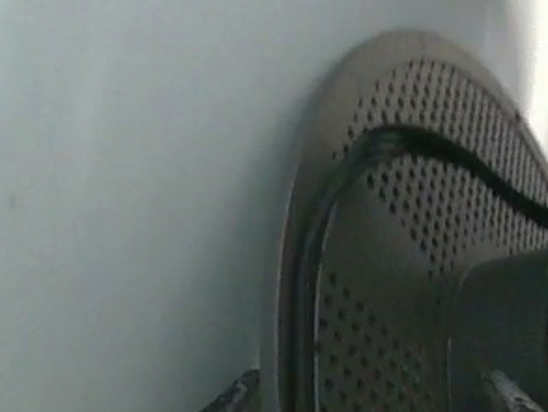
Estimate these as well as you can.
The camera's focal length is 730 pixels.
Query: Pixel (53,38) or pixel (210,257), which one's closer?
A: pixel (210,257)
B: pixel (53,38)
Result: B
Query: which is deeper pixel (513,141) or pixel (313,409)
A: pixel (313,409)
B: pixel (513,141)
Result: B
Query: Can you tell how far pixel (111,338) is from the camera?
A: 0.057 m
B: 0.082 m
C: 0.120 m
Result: C
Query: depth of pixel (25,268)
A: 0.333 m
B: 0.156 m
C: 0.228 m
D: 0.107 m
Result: D
